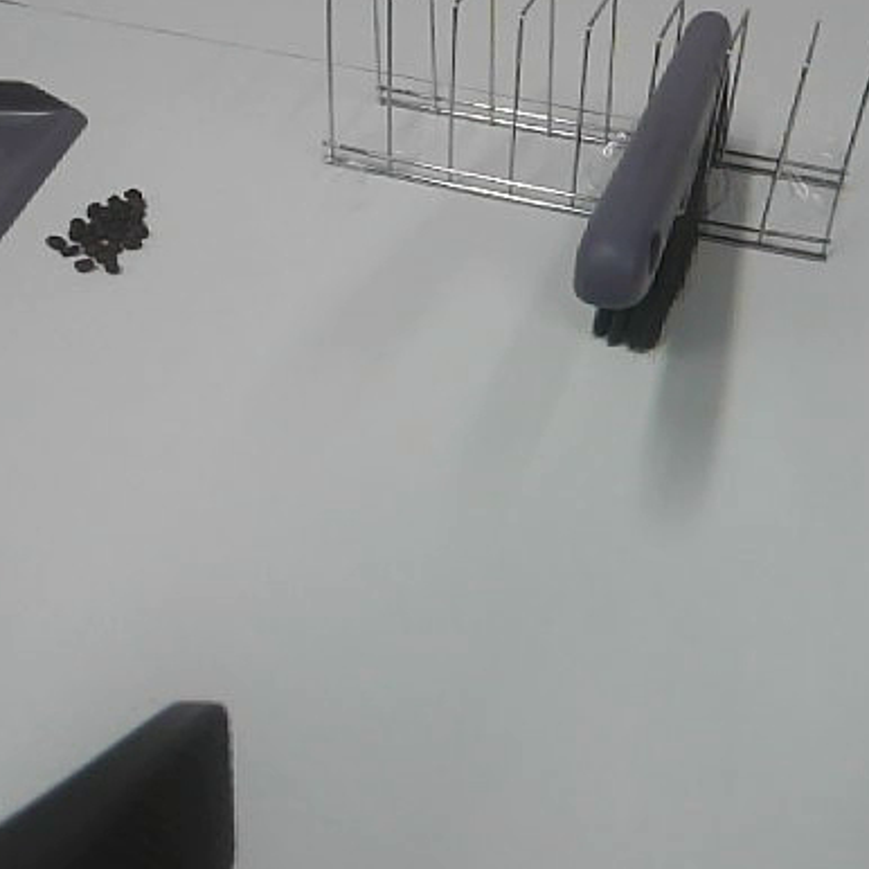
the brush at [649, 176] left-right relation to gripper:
right
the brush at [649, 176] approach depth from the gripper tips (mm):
359
